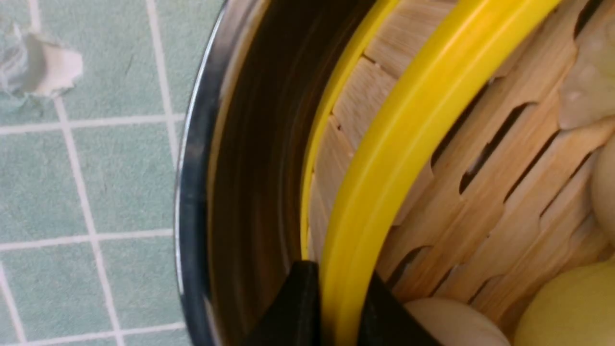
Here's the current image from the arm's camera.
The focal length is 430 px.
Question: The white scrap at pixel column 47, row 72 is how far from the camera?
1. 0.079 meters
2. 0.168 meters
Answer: 2

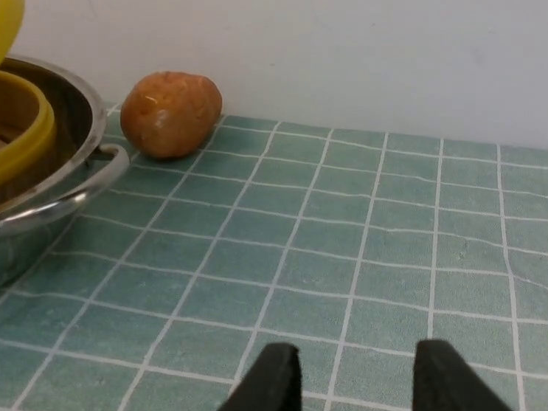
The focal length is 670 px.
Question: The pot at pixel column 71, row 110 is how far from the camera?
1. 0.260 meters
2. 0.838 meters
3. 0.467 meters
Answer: 3

